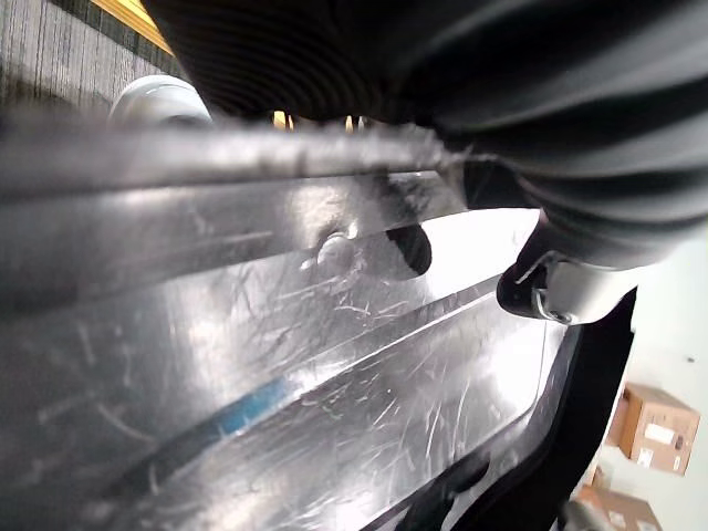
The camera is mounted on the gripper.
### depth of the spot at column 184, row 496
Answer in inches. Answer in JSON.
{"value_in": 3.6}

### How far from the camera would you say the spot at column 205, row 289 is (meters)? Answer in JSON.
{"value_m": 0.084}

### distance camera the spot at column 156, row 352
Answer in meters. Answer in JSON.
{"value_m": 0.079}

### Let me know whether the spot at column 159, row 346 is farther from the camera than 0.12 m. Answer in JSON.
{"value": false}

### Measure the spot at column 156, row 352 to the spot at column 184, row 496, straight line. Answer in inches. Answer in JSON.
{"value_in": 1.7}

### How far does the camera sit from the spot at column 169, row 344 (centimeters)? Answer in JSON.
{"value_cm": 8.0}

